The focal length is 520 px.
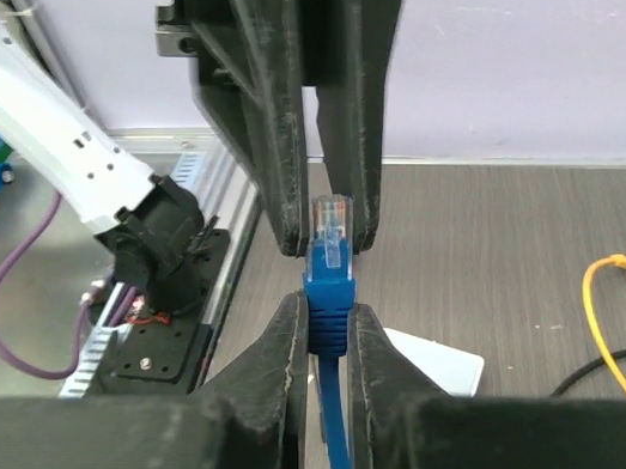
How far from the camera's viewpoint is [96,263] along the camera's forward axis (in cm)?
63.2

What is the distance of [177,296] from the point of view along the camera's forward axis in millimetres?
527

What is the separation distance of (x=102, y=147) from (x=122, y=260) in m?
0.100

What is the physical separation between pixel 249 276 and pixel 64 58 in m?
0.433

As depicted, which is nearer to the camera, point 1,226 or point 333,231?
point 333,231

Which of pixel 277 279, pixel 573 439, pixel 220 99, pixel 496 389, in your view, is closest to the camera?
pixel 573 439

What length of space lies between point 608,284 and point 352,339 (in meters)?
0.501

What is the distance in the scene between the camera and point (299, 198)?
0.421 feet

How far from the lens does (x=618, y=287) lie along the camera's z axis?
1.667 feet

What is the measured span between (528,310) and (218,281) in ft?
1.087

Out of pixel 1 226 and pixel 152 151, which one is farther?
pixel 152 151

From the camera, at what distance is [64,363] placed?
53.9 cm

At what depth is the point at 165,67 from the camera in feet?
2.382

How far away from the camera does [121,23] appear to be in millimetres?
690

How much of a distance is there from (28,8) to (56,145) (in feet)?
1.218

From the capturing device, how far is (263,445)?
0.045m

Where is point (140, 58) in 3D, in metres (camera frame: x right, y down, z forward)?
(-0.233, -0.239, 0.722)

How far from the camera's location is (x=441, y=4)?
23.61 inches

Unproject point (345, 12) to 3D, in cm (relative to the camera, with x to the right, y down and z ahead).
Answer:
(0.8, -5.6, 13.2)

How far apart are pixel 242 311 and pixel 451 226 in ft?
0.845

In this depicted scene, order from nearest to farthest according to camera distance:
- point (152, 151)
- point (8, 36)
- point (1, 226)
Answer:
1. point (8, 36)
2. point (1, 226)
3. point (152, 151)

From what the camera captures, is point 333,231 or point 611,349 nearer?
point 333,231

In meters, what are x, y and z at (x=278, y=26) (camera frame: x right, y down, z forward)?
(-0.008, -0.050, 0.126)
